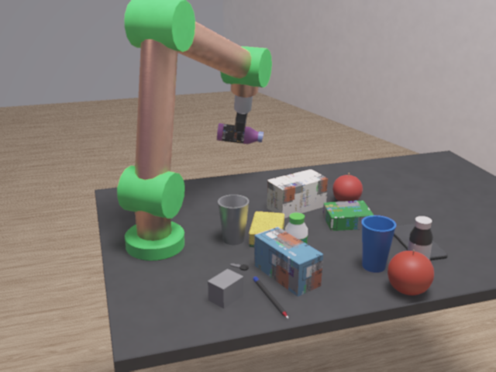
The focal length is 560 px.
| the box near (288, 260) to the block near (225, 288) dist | 0.4 ft |
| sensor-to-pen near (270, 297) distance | 3.4 ft |
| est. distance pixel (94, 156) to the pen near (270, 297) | 10.5 ft |
